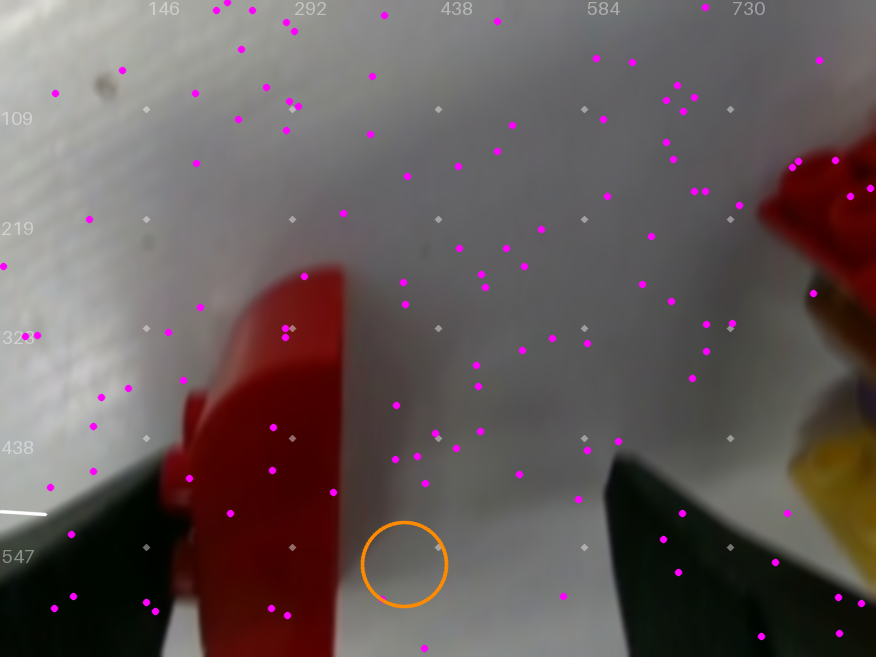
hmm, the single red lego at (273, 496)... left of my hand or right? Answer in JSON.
{"value": "left"}
